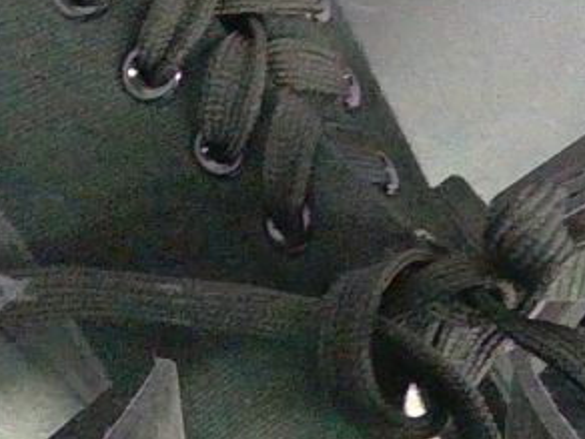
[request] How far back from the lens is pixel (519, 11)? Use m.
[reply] About 0.268 m.
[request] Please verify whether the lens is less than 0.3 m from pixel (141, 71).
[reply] Yep.
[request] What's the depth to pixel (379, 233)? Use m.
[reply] About 0.121 m.
